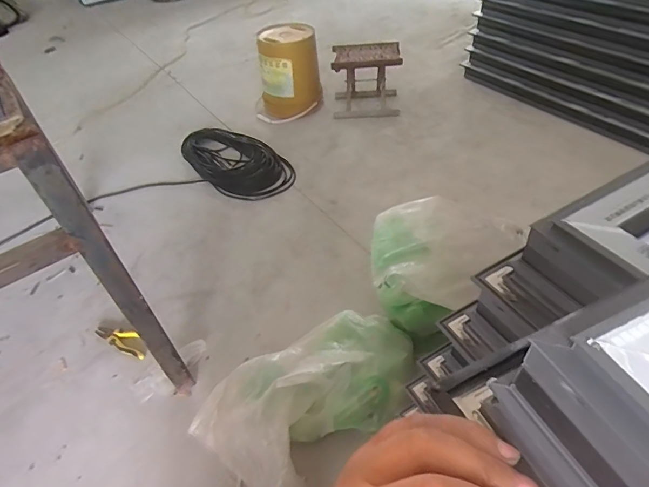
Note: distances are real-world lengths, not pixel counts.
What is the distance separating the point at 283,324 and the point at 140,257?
57.3 centimetres

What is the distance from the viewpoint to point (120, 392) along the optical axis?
1067mm

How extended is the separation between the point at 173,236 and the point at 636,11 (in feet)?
6.124

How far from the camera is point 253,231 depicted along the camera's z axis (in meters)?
1.495

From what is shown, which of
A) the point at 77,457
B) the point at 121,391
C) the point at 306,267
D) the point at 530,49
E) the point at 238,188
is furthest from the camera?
the point at 530,49

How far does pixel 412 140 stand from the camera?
1.809 metres

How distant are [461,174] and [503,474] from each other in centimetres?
158.6

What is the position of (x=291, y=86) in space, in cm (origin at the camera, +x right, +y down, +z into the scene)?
(-15.2, -71.6, 192.2)

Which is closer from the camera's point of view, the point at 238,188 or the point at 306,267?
the point at 306,267

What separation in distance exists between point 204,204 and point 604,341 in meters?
1.563

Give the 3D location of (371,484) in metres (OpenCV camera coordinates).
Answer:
(0.020, 0.101, 0.177)

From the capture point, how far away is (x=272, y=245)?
1.419m

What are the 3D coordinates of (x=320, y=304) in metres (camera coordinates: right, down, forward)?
(-0.011, 0.183, 1.268)

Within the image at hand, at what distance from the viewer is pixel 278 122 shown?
6.485ft

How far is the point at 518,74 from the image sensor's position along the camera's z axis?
1.944m

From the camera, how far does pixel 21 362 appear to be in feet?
3.793

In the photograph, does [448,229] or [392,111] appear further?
[392,111]

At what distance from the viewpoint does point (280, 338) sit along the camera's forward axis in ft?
3.955

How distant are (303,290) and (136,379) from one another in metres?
0.514

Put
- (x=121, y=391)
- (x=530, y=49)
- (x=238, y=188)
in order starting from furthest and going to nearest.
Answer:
(x=530, y=49), (x=238, y=188), (x=121, y=391)

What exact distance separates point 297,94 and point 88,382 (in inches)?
56.83

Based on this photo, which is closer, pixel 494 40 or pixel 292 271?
pixel 292 271

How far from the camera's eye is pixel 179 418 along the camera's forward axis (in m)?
1.024
